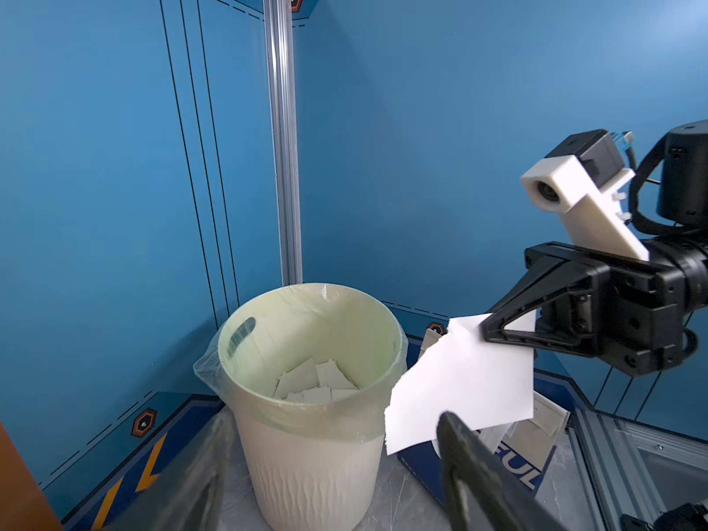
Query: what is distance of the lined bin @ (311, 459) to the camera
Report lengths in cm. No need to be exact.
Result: About 36 cm.
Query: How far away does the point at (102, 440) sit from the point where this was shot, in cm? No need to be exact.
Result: About 44 cm.
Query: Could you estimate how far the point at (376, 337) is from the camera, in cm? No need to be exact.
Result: About 51 cm.
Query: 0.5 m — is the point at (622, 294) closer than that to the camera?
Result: Yes.
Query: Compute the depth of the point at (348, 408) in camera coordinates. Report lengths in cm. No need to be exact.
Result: About 33 cm.
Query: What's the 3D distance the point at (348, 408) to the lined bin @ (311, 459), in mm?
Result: About 91 mm.
